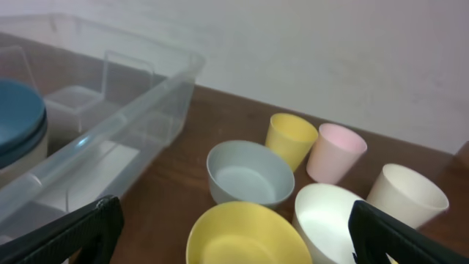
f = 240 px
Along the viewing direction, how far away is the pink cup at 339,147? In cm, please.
34.0 cm.
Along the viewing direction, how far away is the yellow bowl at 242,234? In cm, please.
26.9 cm.
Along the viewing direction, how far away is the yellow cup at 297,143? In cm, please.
33.6 cm.
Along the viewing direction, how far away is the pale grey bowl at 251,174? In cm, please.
36.8 cm.
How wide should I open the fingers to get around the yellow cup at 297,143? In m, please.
0.068 m.
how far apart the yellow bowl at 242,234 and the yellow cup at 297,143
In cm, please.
14.4 cm.
